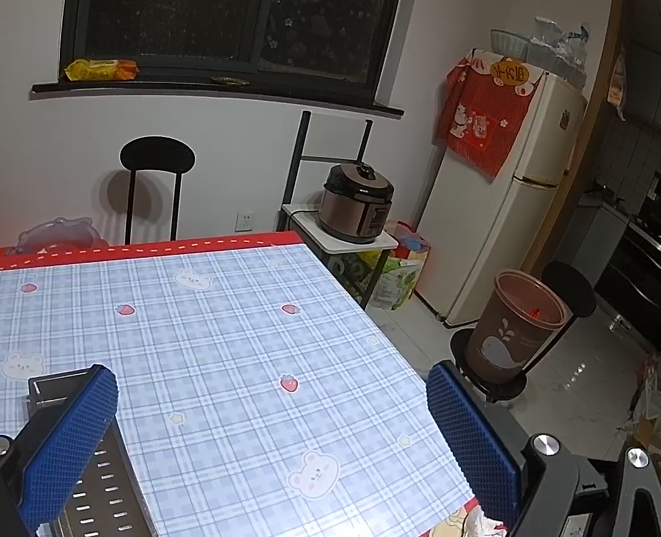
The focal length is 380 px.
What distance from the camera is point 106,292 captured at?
538 mm

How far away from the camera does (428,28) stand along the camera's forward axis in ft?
5.08

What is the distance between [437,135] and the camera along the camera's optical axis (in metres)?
1.90

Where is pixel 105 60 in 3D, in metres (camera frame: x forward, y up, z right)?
(1.024, 0.736, -0.759)

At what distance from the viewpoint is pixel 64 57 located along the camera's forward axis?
0.89 meters

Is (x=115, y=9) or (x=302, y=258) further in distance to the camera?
(x=115, y=9)

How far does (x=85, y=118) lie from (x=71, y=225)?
16.02 inches

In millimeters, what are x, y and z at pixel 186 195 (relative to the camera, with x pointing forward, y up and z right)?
(1422, 291, -564)

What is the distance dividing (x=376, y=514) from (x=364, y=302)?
1475mm

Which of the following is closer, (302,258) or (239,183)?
(302,258)

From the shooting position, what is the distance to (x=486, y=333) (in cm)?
104.0

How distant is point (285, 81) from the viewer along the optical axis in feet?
4.83

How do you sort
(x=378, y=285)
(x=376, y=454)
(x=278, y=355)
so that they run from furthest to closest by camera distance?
(x=378, y=285), (x=278, y=355), (x=376, y=454)

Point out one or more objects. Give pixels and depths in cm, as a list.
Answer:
- metal tray [113, 520]: 27.7 cm
- tablecloth [222, 339]: 53.9 cm

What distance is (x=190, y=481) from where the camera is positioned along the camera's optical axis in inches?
13.72

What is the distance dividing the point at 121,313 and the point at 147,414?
0.617 feet

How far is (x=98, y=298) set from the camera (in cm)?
52.2

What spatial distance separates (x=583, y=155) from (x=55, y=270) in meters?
2.20
